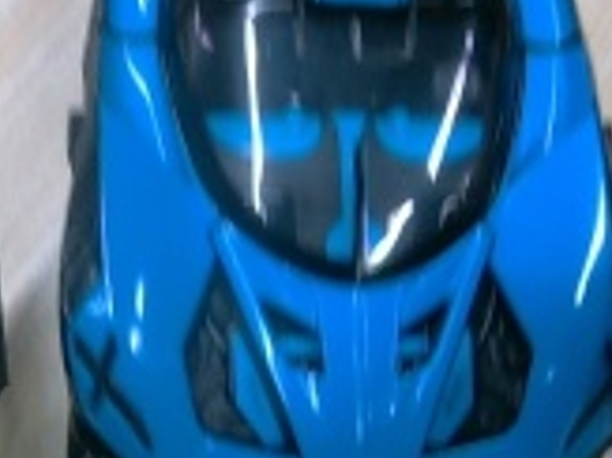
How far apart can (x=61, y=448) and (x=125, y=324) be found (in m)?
0.028

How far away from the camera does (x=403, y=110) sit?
0.099 meters

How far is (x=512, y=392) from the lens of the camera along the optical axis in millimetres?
94

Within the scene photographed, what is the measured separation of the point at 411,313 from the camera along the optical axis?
93 mm

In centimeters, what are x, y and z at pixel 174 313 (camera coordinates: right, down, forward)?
(-1.5, 0.9, 8.8)

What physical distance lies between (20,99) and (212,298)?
0.051m

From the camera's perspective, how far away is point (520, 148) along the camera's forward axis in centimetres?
10.1

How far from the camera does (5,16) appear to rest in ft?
0.407

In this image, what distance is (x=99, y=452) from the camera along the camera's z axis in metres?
0.089

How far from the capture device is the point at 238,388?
0.295 feet

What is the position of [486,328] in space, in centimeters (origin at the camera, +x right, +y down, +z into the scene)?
(2.0, 1.1, 9.5)

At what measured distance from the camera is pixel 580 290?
0.310 ft

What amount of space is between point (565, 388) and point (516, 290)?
0.012 metres

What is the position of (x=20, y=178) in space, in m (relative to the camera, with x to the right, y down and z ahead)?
(-0.042, -0.007, 0.115)

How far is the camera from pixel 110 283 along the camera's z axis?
0.086 meters

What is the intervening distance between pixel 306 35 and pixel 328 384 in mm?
40
